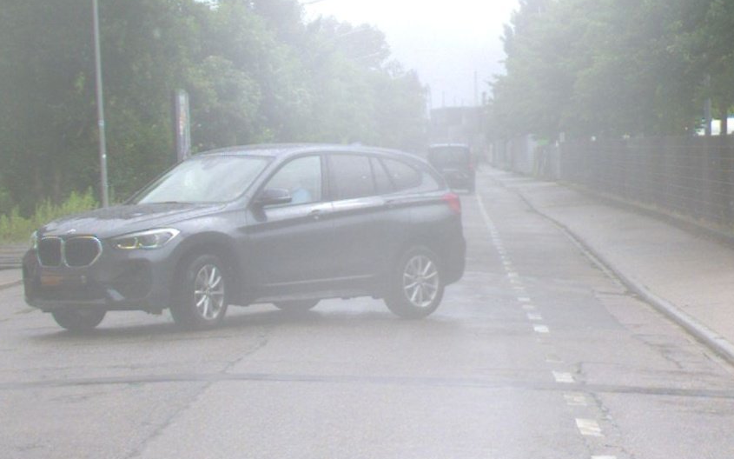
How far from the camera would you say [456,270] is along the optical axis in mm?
27517

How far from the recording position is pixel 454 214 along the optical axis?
27538 mm

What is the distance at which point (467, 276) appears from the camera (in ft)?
90.5

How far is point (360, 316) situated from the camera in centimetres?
2371

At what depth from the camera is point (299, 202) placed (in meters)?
26.1

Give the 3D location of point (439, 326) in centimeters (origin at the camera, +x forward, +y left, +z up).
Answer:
(2296, -56, -74)

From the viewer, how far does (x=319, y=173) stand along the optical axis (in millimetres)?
26122

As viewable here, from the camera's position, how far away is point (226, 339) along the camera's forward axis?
848 inches

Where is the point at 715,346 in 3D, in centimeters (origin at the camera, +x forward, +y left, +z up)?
(2232, -262, -87)

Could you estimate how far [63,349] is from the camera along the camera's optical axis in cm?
2098

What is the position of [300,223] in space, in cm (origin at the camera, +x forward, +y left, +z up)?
(2610, 58, 5)

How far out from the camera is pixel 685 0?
55793mm
